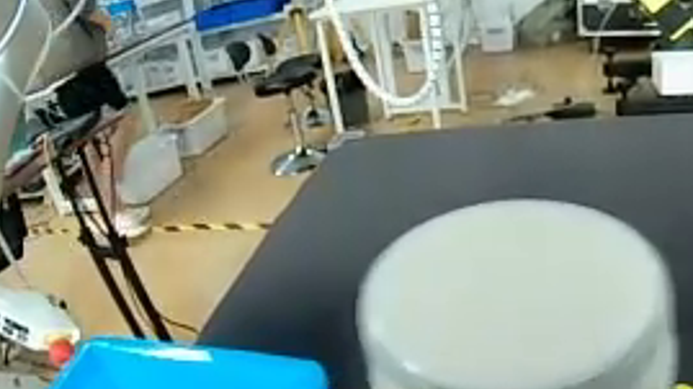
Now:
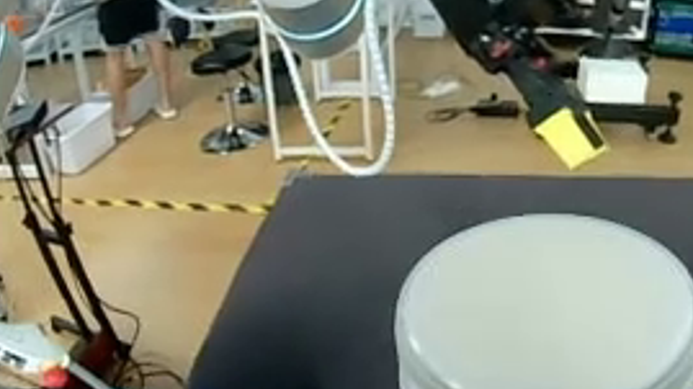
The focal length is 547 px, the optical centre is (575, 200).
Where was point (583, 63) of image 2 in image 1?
[655, 56]
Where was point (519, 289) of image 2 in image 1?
moved
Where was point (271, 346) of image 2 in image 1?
[295, 297]
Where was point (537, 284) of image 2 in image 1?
moved
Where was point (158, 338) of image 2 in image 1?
hidden
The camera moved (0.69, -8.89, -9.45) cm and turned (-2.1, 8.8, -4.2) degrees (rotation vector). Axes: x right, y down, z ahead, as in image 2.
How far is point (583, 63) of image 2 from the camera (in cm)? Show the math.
In image 1: (655, 56)
Lens distortion: small
Without the rotation = (655, 56) rotated by (2.1, -8.8, 4.2) degrees = (582, 39)
Shift in y = 39 - 63 = -24 px
Pixels from centre = 39 - 200 = -161 px
Depth = (focal length · move down - pixels from centre · move ahead) / shift = (547 · (-8.89) - (-161) · (-9.45)) / (-24) = (-4862.83 - 1521.45) / (-24) = -6384.28 / (-24) = 266.0 cm
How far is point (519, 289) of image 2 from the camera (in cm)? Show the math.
In image 1: it moved, so can't triangulate
Depth ≈ 7.8 cm
